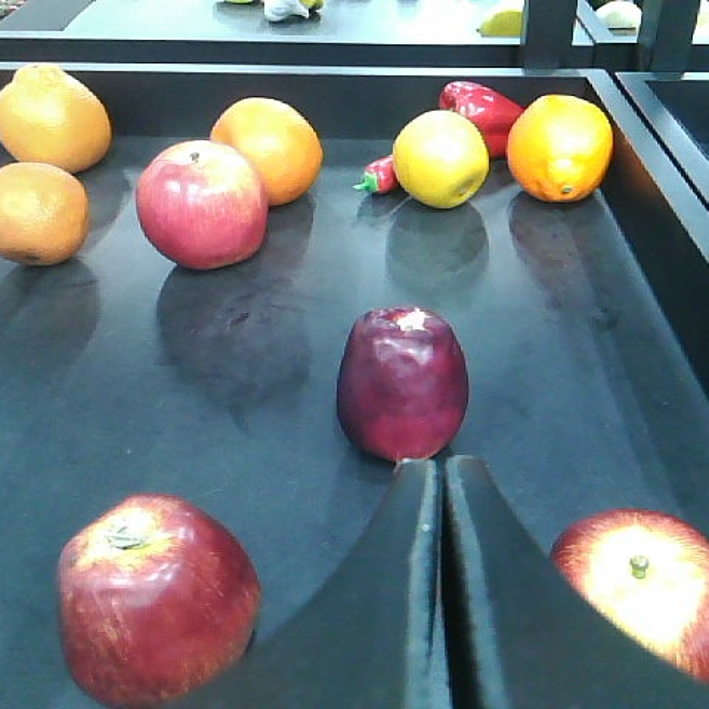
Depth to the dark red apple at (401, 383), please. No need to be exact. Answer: 15 inches
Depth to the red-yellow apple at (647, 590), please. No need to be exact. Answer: 11 inches
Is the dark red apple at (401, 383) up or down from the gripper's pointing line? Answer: down
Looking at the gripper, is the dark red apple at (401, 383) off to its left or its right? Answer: left
